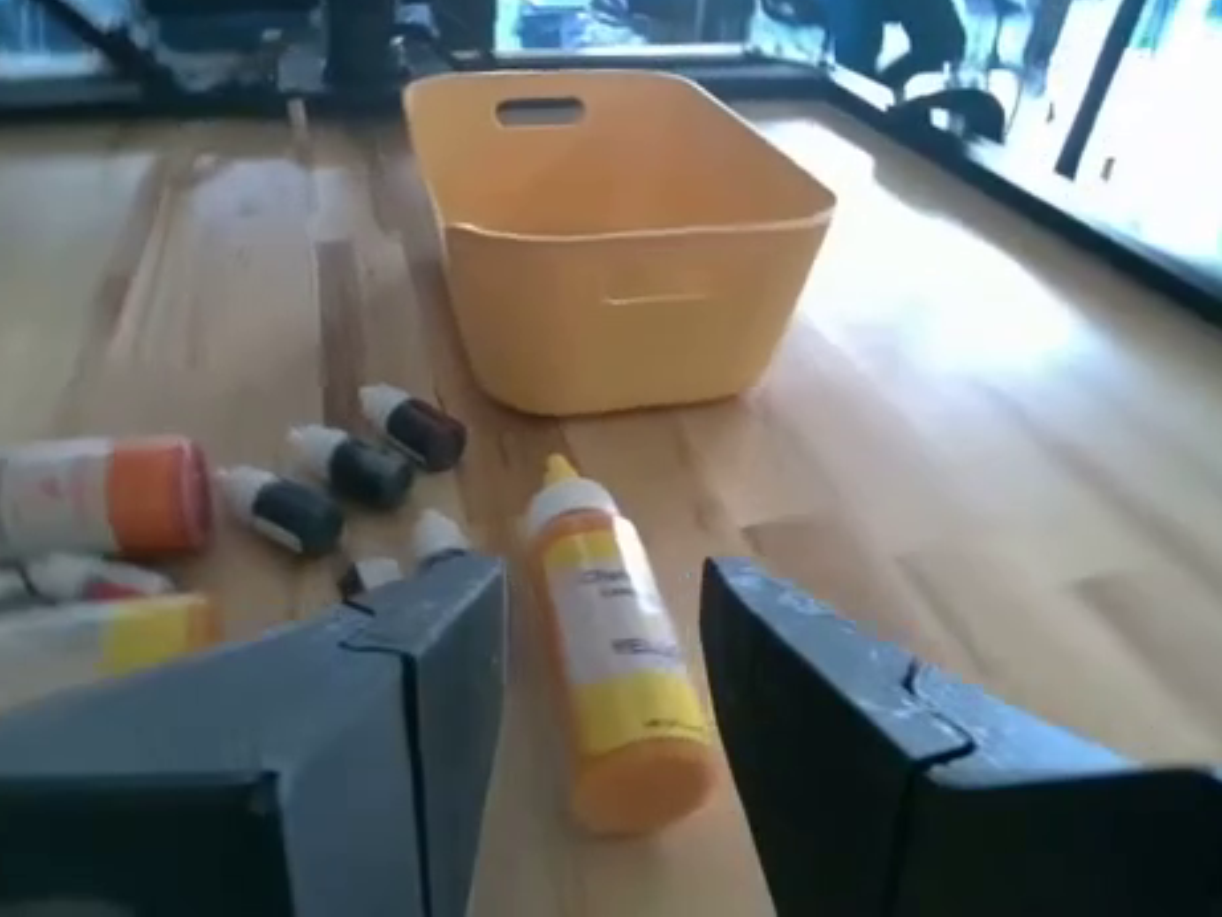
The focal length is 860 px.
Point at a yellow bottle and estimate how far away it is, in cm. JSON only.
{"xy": [613, 655], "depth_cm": 19.5}
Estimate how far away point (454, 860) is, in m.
0.07
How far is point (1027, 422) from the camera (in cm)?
33.8
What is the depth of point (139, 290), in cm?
40.2
